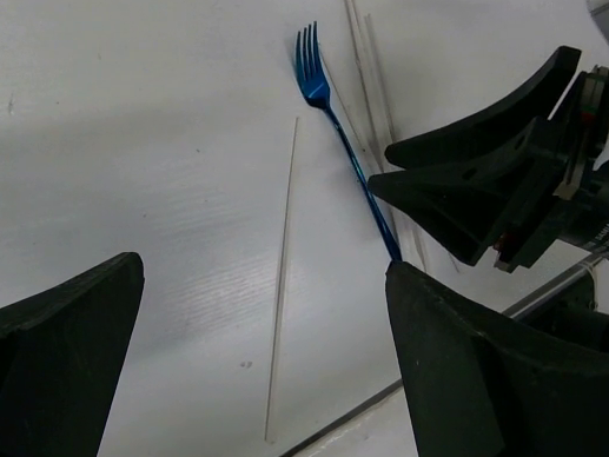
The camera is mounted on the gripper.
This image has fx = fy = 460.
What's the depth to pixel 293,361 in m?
0.344 m from the camera.

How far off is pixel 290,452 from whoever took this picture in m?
0.354 m from the camera.

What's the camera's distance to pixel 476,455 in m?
Roughly 0.083 m.

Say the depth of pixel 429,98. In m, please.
That's 0.401 m.

